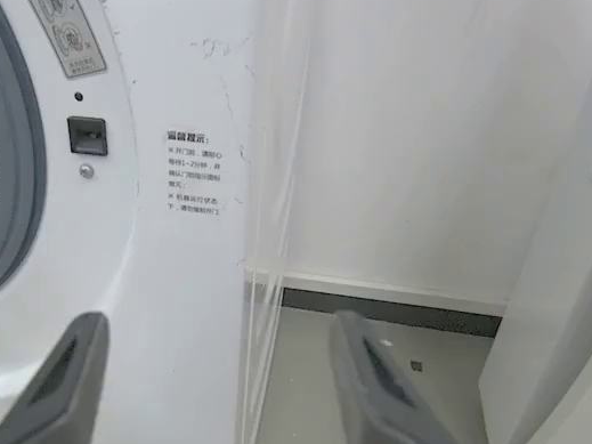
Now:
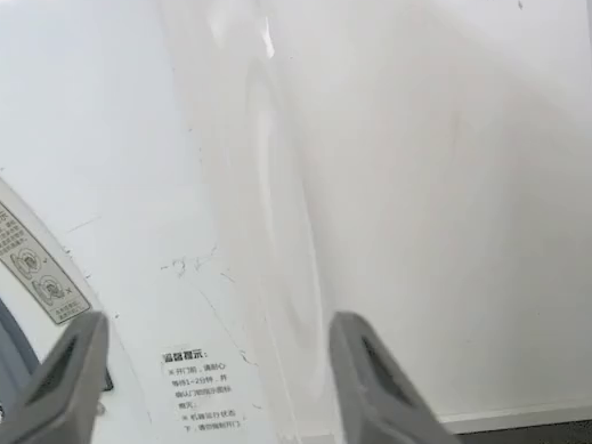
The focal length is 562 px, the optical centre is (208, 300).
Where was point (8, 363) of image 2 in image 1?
[10, 108]
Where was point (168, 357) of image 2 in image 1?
[171, 135]
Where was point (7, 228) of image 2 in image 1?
out of view
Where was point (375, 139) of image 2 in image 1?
out of view
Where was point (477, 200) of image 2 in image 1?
[469, 87]
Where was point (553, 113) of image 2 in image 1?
[570, 21]
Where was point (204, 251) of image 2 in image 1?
[236, 40]
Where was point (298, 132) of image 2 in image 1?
out of view
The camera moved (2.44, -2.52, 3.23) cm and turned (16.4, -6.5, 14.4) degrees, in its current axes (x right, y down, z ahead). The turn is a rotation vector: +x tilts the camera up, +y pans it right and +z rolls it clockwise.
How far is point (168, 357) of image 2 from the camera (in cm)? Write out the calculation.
In image 1: (171, 135)
Lens distortion: small
With the camera's turn undone = (171, 135) rotated by (-16.4, 6.5, -14.4) degrees = (216, 305)
Shift in y = 305 - 357 = -52 px
Pixels from centre = 305 - 300 = 5 px
Depth = (focal length · move down - pixels from centre · move ahead) / shift = (562 · (-2.52) - 5 · 3.23) / (-52) = (-1416.24 - 16.15) / (-52) = -1432.39 / (-52) = 27.5 cm
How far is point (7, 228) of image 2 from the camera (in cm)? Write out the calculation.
In image 1: out of view, so can't triangulate
Estimated depth ≈ 29.0 cm
